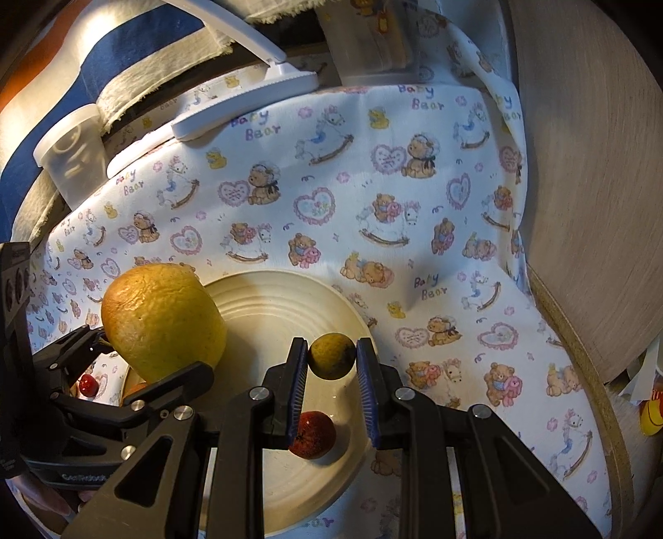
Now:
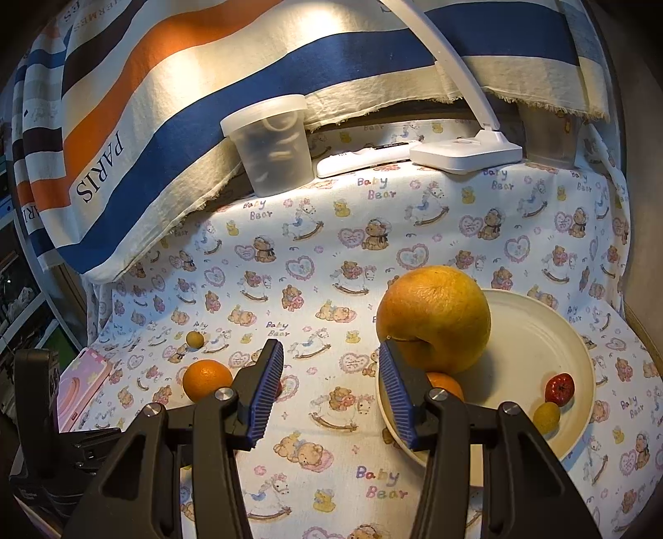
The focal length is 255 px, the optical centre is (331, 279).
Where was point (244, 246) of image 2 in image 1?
[71, 258]
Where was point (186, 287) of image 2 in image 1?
[58, 299]
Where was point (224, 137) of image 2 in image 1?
[41, 167]
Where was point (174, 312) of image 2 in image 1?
[59, 322]
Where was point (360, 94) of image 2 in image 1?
[132, 82]
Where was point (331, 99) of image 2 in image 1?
[109, 98]
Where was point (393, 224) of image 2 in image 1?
[152, 214]
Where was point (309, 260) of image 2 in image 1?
[113, 261]
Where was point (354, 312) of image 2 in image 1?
hidden
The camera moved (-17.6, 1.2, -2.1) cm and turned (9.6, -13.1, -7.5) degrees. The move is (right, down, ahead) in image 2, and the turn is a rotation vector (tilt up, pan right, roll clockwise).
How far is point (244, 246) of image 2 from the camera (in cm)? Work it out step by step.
Same point in image 1: (71, 258)
Lens distortion: too large to triangulate
Depth: about 29.5 cm
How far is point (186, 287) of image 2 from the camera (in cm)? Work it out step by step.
Same point in image 1: (58, 299)
Lens distortion: too large to triangulate
Depth: about 35.4 cm
